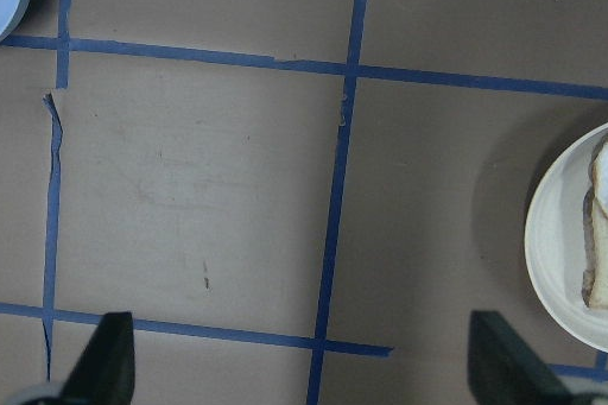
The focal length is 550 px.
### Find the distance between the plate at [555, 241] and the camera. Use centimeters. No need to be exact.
45

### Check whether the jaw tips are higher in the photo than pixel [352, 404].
yes

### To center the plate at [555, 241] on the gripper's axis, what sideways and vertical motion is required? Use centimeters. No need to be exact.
23 to the right / 7 down

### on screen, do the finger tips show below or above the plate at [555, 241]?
below

